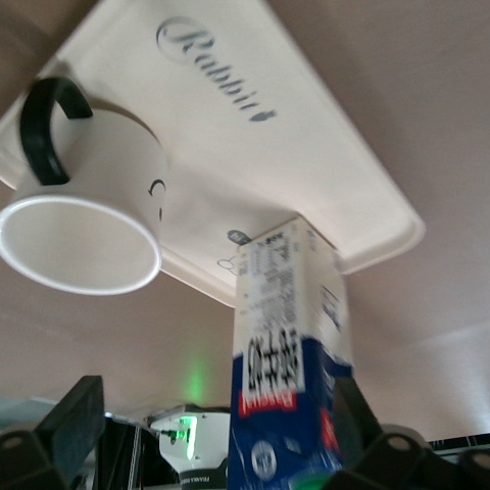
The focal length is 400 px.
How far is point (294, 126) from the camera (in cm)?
26.9
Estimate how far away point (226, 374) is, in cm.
66.6
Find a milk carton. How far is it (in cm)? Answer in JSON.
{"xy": [291, 334], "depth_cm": 28.6}
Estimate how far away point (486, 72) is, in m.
0.244
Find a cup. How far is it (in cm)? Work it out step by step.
Location: (68, 252)
Endpoints: (64, 290), (111, 112)
Apparent size = √((111 − 64)² + (290 − 112)²) = 184 px
Physical size ≈ 12.2 cm
Distance from the camera = focal length × physical size / apparent size = 400 × 12.2 / 184 = 26.5 cm
